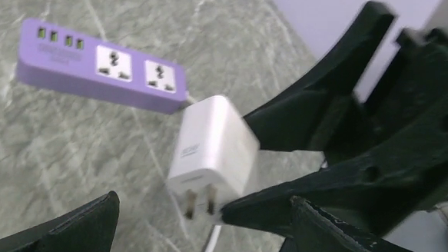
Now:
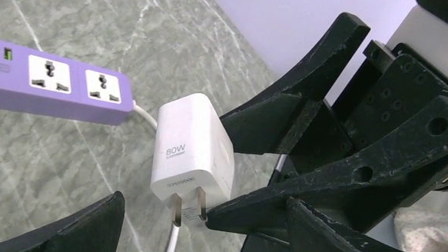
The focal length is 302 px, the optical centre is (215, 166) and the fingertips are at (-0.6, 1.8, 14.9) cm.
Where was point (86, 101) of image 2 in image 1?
[144, 90]
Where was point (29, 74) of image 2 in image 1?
[97, 62]
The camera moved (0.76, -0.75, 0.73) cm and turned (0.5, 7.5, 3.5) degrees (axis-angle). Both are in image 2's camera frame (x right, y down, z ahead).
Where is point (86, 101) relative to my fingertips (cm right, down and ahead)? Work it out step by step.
Same point in image 1: (144, 90)
Lens distortion: small, but the point shifts too little to triangulate reliably
Depth ~ 28.3 cm
Right of the camera = (x - centre x) * depth / focal length = (86 - 215) * 28.3 / 302 = -12.1 cm
Down from the camera = (y - centre y) * depth / focal length = (101 - 166) * 28.3 / 302 = -6.1 cm
From the fingertips = (right, down, depth) - fingertips = (-12.1, -6.1, 28.3) - (-0.6, 1.8, 14.9) = (-11.5, -7.9, 13.4) cm
Would closing now pinch that exact spot? no
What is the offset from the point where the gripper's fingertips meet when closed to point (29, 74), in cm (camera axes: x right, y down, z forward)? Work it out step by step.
Same point in image 1: (97, 62)
Lens distortion: small, but the point shifts too little to triangulate reliably
Depth ~ 25.6 cm
Right of the camera ~ -16.0 cm
Down from the camera ~ -7.9 cm
From the fingertips = (right, down, depth) - fingertips = (-16.0, -7.9, 25.6) - (-0.6, 1.8, 14.9) = (-15.4, -9.7, 10.7) cm
Would closing now pinch that exact spot? no
